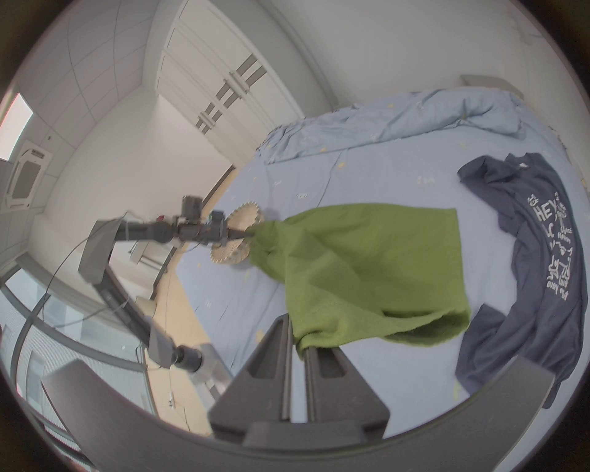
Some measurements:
Q: Would you say the spot at [426, 150] is behind the spot at [168, 291], depth-wise, from the camera's view? Answer yes or no.
A: No
Q: Would you say the spot at [419, 230] is behind the spot at [279, 294], depth-wise, from the camera's view? Answer yes or no.
A: No
Q: Would you say the spot at [340, 136] is behind the spot at [409, 218], depth-wise, from the camera's view? Answer yes or no.
A: Yes
Q: Estimate the camera's range to the spot at [424, 175]. Roughly is fine. Answer in a sentence.
A: The spot at [424, 175] sits about 34 cm away.
Q: Straight-line distance, the spot at [340, 136] to the spot at [168, 291]? Roughly is fine. Tell me briefly.
A: Roughly 329 cm.
